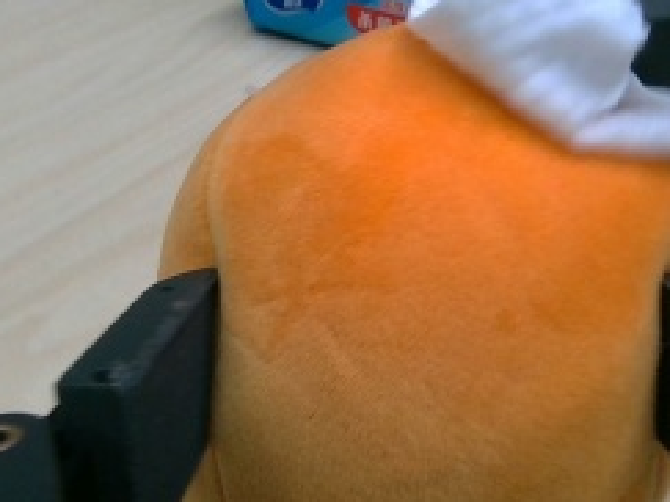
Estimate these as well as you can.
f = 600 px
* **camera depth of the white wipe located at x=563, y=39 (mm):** 84
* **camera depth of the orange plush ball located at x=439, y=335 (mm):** 73
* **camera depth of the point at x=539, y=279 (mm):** 73
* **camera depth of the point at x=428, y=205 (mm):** 76
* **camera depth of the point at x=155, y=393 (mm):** 67
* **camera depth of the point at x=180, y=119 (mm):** 280
